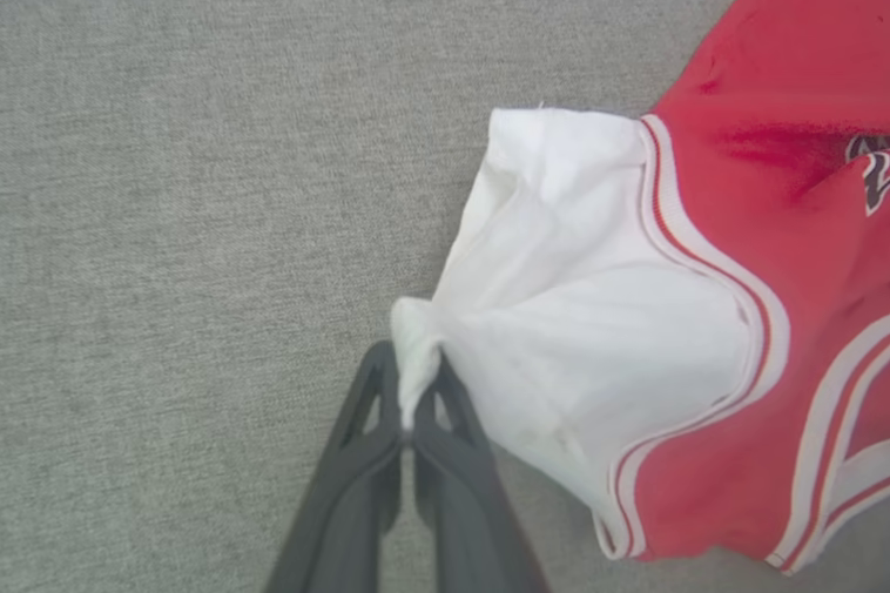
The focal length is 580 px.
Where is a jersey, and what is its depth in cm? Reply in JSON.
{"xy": [855, 66], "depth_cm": 24.3}
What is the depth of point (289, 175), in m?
0.186
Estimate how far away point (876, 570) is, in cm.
21.5
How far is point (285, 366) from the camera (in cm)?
17.2
